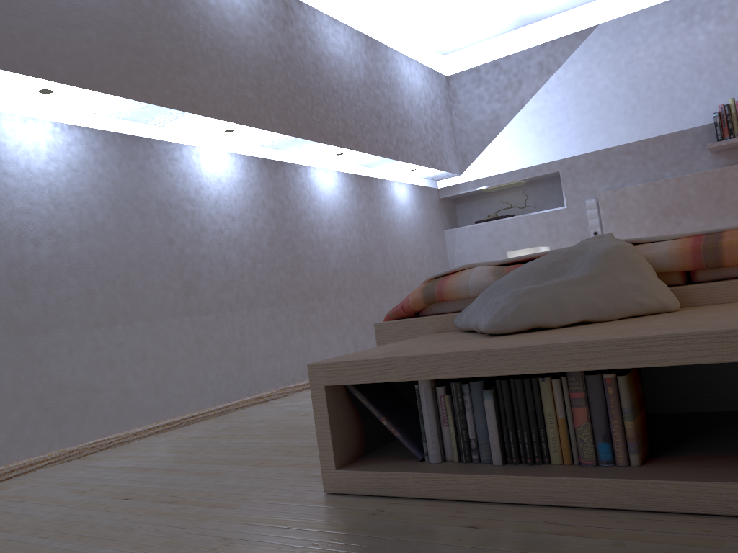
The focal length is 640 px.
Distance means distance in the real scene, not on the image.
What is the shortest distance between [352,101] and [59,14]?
6.35 ft

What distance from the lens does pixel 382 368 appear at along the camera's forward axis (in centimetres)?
139

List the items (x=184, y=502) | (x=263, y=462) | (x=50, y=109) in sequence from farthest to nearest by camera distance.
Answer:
(x=50, y=109), (x=263, y=462), (x=184, y=502)

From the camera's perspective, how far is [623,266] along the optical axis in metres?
1.61

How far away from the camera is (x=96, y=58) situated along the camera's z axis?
247 centimetres

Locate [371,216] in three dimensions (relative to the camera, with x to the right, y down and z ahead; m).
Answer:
(0.02, -0.42, 4.41)

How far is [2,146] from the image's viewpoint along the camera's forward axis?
2.34 m

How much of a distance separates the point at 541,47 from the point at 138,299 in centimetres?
363

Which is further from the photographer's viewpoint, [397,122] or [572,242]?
[572,242]

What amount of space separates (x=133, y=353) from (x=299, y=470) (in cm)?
124

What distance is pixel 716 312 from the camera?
4.55ft

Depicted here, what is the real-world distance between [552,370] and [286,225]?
2.61 m

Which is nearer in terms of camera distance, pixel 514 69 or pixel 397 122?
pixel 397 122

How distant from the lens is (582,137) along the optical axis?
471 cm

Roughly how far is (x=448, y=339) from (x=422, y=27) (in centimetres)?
360

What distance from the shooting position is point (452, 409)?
140cm

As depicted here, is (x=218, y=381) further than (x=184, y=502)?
Yes

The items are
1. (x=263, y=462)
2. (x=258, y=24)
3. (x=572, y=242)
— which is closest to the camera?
(x=263, y=462)

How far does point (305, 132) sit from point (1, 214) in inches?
65.6

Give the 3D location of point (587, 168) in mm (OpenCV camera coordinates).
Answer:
(1610, -793, 4704)

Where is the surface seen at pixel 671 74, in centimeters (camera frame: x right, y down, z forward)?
(207, -139, 438)

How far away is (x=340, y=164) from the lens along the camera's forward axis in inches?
165

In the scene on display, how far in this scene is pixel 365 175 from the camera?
442 centimetres
